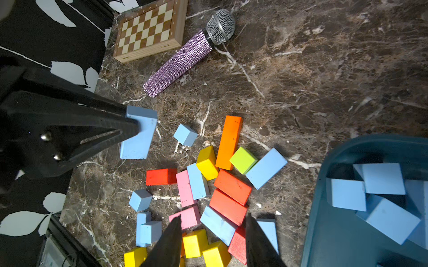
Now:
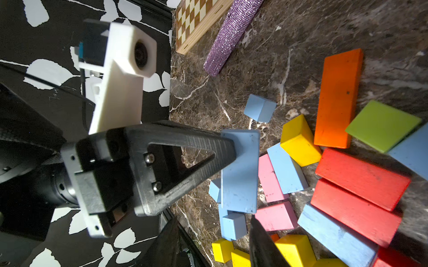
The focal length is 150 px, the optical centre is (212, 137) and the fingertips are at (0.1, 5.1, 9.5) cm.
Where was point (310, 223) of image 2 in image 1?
[207, 219]
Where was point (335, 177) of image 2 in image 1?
[223, 187]
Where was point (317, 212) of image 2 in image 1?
[212, 210]
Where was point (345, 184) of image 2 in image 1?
[227, 191]
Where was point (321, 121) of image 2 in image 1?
[220, 152]
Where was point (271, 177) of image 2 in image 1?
[187, 188]
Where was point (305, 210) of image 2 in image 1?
[205, 210]
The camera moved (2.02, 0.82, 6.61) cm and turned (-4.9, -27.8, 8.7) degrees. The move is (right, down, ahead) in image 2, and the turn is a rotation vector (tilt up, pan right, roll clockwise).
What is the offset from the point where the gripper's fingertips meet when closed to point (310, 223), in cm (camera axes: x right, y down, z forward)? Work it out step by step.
Same point in image 1: (207, 219)
Lens distortion: small, but non-square pixels can throw off triangulation
Estimated depth ~ 17.1 cm
Right of the camera ~ 11.3 cm
Down from the camera ~ 9.2 cm
From the fingertips = (right, down, depth) - fingertips = (11.3, 9.2, 17.1) - (0.1, 5.1, 9.5) = (11.2, 4.1, 7.6) cm
Between the fingers? no
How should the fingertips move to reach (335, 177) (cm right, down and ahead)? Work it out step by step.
Same point in image 1: (223, 187)
Lens distortion: small
With the camera's turn undone = (223, 187) rotated by (4.9, 27.8, -8.7) degrees = (312, 172)
Shift in x = 312 - 335 = -23 px
Pixels from centre = 312 - 212 = 100 px
Depth = (focal length * move right - pixels from centre * move ahead) / shift = (150 * 2.02 - 100 * 6.61) / (-23) = (303 - 661) / (-23) = -358 / (-23) = 15.6 cm
Right of the camera ~ 12.9 cm
Down from the camera ~ 3.9 cm
From the fingertips = (right, down, depth) - fingertips = (12.9, 3.9, 15.6) - (0.1, 5.1, 9.5) = (12.8, -1.2, 6.1) cm
Between the fingers? no
